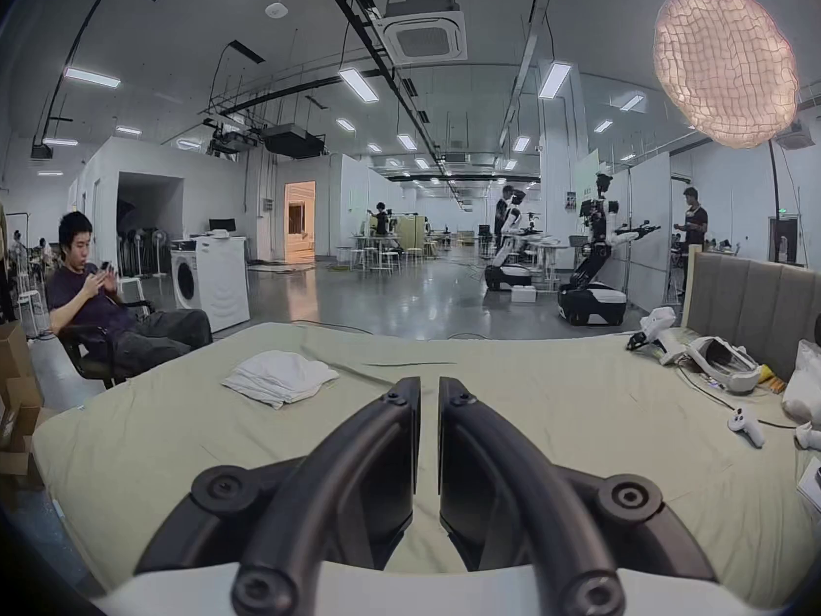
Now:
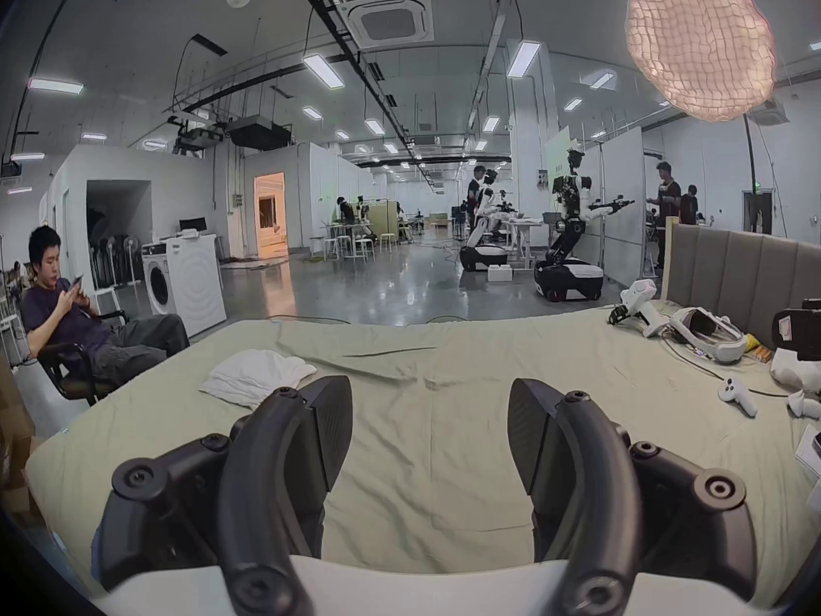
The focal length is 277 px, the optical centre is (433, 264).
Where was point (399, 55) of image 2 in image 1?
[433, 72]
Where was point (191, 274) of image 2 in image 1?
[219, 273]
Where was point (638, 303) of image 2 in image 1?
[657, 330]
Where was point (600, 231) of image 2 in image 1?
[625, 256]
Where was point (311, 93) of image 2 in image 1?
[346, 105]
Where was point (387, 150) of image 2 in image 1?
[418, 165]
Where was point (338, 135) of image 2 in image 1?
[370, 148]
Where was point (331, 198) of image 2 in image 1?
[360, 209]
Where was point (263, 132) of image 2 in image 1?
[296, 140]
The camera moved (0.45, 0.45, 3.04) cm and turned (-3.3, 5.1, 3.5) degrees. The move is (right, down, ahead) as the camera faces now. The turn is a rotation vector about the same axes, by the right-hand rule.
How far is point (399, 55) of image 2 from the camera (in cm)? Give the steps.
In image 1: (433, 72)
Lens distortion: too large to triangulate
Estimated depth ≈ 522.8 cm
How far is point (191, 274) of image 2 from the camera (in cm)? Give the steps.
In image 1: (219, 273)
Lens distortion: too large to triangulate
Estimated depth ≈ 176.3 cm
